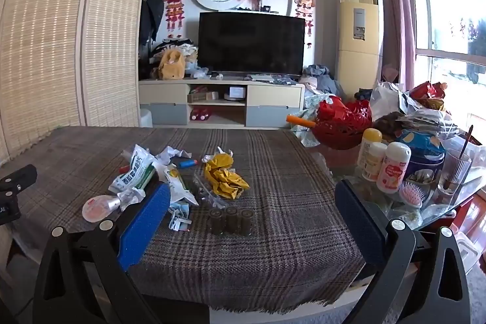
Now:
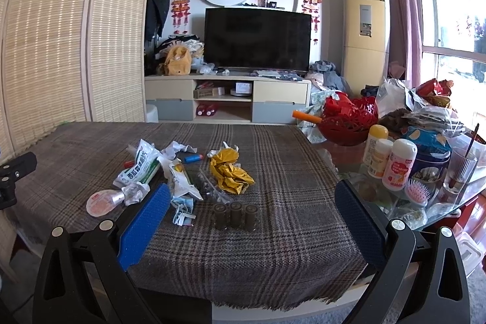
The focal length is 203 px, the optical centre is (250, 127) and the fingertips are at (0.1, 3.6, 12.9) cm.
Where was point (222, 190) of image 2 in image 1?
[218, 195]
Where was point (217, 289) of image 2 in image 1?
[214, 294]
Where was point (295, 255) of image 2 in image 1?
[291, 259]
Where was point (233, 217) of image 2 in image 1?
[228, 222]
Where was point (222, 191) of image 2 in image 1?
[217, 196]
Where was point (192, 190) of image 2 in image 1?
[187, 195]
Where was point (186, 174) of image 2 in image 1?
[181, 179]
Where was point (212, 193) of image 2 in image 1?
[207, 198]
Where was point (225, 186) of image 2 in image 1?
[220, 191]
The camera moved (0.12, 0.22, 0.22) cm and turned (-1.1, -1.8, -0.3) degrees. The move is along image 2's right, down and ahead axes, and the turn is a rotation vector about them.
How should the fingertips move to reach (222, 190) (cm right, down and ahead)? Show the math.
Match in image 1: (218, 195)
Lens distortion: small
With the camera's turn undone = (218, 195) rotated by (1.1, 1.8, 0.3) degrees = (224, 190)
Disparity in x = 224 − 222 = 2 px, too small to triangulate
Depth by eye ≈ 31.9 cm
Right of the camera ≈ -4.6 cm
Down from the camera ≈ 10.4 cm
Offset = (right, down, depth) − fingertips = (-4.6, 10.4, 31.9) − (0.1, 3.6, 12.9) = (-4.7, 6.8, 19.0) cm
Is that point where the fingertips would close? no
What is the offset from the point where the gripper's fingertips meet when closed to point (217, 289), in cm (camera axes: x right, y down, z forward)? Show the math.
Match in image 1: (214, 294)
Lens distortion: too large to triangulate
Depth by eye ≈ 22.2 cm
Right of the camera ≈ -4.9 cm
Down from the camera ≈ 23.8 cm
Offset = (right, down, depth) − fingertips = (-4.9, 23.8, 22.2) − (0.1, 3.6, 12.9) = (-5.0, 20.2, 9.3) cm
Is that point where the fingertips would close? no
